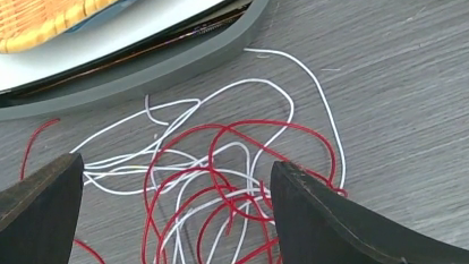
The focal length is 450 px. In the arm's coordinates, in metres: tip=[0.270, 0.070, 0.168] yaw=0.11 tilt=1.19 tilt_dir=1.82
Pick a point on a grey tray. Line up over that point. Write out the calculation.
Grey tray: pixel (113, 87)
Where the gripper would land: (257, 210)
Offset right in the picture ≈ -0.072 m
Offset up in the picture ≈ 0.069 m
Picture right, in the arm's axes = (cos(yaw), sin(yaw)) = (cos(0.11), sin(0.11)) = (0.994, 0.110)
Picture up, in the arm's axes = (-sin(yaw), cos(yaw)) = (-0.110, 0.994)
Move = offset right × picture right + offset up × picture up = -0.072 × (0.994, 0.110) + 0.069 × (-0.110, 0.994) = (-0.079, 0.061) m
Goal = tip + move = (0.270, 0.070) + (-0.079, 0.061) = (0.191, 0.131) m
Length of the move = √((-0.079)² + 0.061²) = 0.100 m
Lined up before the move (within 0.02 m)? 0.100 ≥ 0.02, so no
